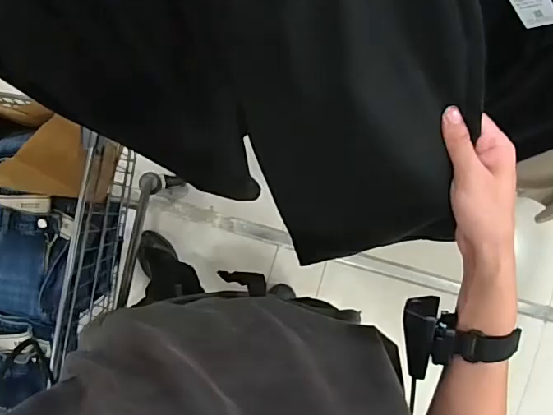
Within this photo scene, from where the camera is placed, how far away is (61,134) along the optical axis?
0.673 metres

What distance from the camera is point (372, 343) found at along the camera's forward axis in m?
0.446

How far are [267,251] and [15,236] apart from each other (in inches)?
31.01

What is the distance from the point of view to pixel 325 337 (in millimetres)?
429

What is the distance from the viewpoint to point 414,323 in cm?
40.2

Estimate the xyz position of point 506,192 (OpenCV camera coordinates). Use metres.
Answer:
(0.183, -0.012, 0.368)

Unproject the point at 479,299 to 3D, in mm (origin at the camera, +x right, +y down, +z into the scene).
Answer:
(169, 74, 387)

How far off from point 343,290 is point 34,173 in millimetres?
1002

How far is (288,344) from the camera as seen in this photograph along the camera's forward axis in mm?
394

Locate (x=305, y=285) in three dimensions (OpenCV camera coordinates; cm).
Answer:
(9.0, 23.3, 150.7)

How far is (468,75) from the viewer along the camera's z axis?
35.3cm

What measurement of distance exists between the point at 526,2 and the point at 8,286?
929 mm

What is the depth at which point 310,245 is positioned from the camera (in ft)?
2.135

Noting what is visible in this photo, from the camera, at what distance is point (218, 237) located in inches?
57.15

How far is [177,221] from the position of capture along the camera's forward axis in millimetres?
1498
